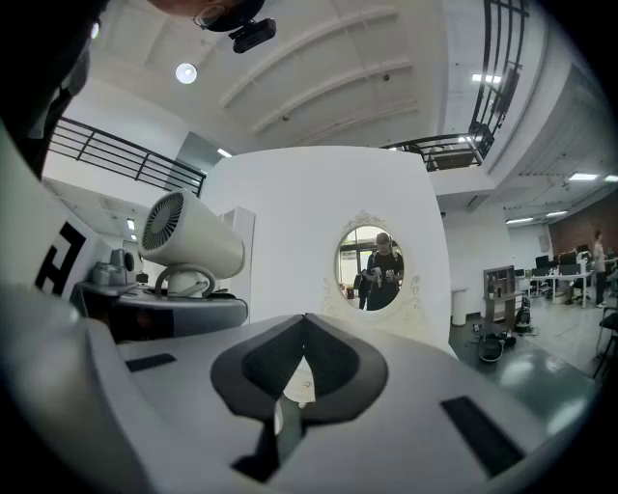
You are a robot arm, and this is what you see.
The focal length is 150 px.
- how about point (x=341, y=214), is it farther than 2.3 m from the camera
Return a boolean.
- False
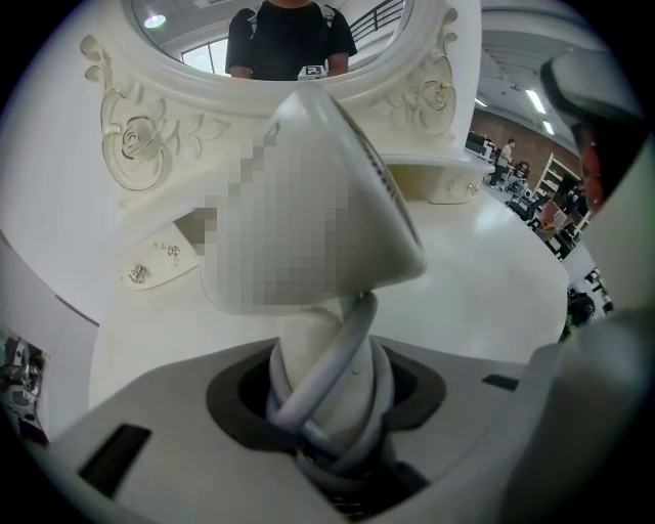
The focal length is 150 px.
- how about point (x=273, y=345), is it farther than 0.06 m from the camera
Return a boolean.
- True
